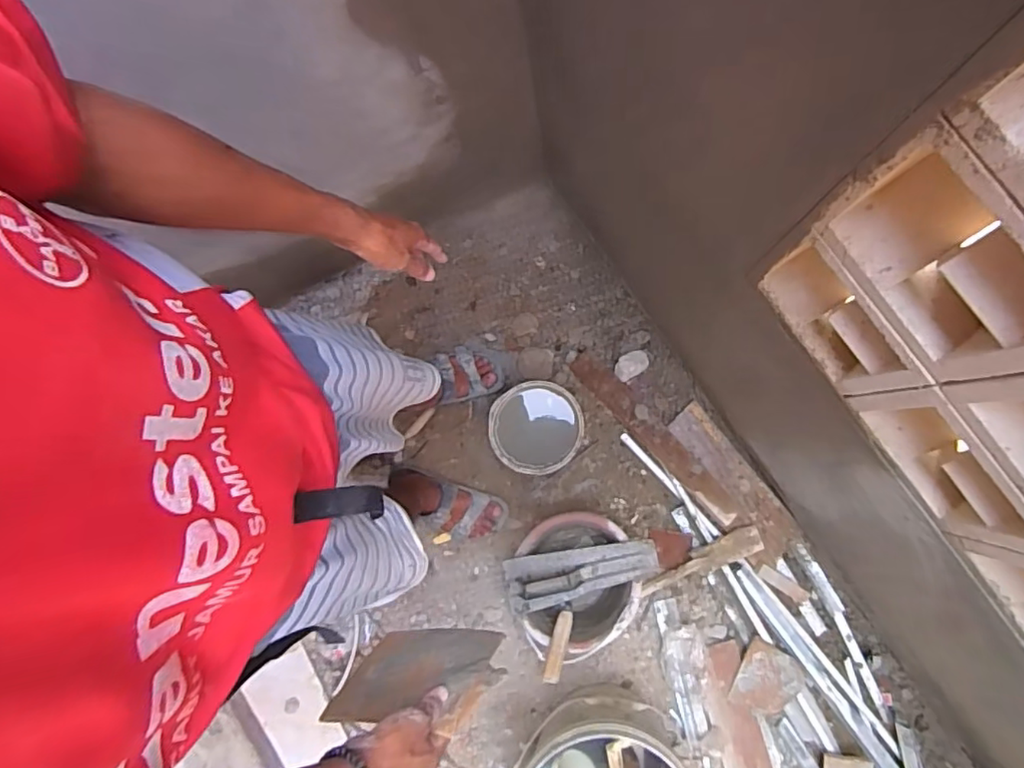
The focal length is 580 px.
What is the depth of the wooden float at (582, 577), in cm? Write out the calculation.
Edge pixels: (508, 588), (659, 567)
Actual size ≈ 29.3 cm
Apparent size = sqrt((659 - 508)^2 + (588 - 567)^2) = 152 px
Distance from the camera = focal length * actual size / apparent size = 580 * 29.3 / 152 = 111.8 cm
